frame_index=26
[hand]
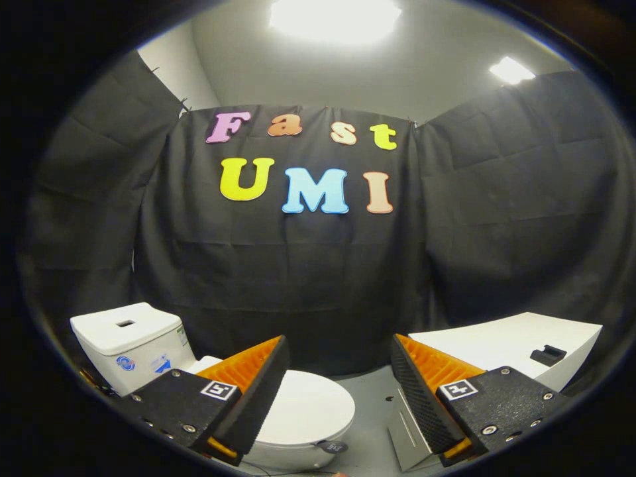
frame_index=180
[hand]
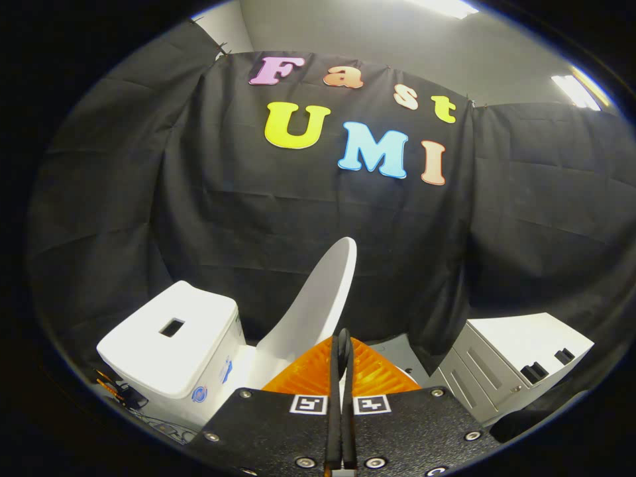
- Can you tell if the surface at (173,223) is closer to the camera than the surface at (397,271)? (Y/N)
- Y.
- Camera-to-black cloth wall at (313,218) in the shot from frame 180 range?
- Somewhere near 1068 mm.
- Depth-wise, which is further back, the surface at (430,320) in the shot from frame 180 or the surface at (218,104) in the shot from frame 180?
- Farther: the surface at (430,320) in the shot from frame 180
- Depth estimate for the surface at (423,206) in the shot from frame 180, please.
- It's about 1127 mm away.
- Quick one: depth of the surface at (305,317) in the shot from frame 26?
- 1092 mm, roughly.
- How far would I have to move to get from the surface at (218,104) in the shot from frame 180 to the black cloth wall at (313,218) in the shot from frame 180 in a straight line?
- Best guess: 955 mm.
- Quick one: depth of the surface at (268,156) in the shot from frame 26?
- 1306 mm from the camera.
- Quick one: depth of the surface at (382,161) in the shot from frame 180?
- Its depth is about 1075 mm.
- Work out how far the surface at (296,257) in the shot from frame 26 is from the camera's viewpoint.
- That's 1158 mm.
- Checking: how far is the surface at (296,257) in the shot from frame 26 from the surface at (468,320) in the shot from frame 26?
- Around 990 mm, point to point.
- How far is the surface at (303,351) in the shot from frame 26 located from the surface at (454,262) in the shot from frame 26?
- About 989 mm.
